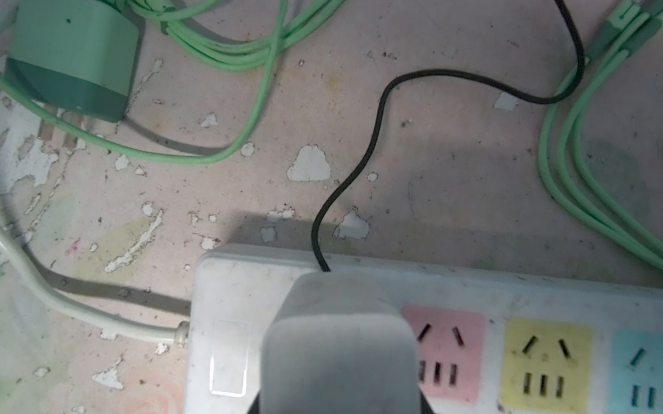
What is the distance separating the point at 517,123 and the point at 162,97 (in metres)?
0.176

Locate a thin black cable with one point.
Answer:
(375, 135)

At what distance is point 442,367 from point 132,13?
0.684ft

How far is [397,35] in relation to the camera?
0.164 m

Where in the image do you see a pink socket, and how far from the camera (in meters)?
(446,358), 0.128 meters

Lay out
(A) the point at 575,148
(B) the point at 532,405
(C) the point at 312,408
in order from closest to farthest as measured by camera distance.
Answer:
(C) the point at 312,408
(B) the point at 532,405
(A) the point at 575,148

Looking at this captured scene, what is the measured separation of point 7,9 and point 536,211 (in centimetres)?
28.0

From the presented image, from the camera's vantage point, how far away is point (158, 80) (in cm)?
17.1

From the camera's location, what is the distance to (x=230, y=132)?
0.169 m

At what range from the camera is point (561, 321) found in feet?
0.418

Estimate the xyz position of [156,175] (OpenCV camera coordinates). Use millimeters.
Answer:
(-88, -15, 171)

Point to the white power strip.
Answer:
[577,295]

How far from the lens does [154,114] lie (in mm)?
171

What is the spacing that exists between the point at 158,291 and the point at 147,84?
0.097m

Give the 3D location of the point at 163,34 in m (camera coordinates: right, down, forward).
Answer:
(-0.084, -0.081, 0.170)

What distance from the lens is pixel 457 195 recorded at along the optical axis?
0.164 m

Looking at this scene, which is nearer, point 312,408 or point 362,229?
point 312,408

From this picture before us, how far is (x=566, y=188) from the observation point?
6.39 inches

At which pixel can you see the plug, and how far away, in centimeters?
(339, 358), 6.3 centimeters

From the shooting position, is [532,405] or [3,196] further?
[3,196]

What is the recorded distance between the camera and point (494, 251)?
6.45 inches
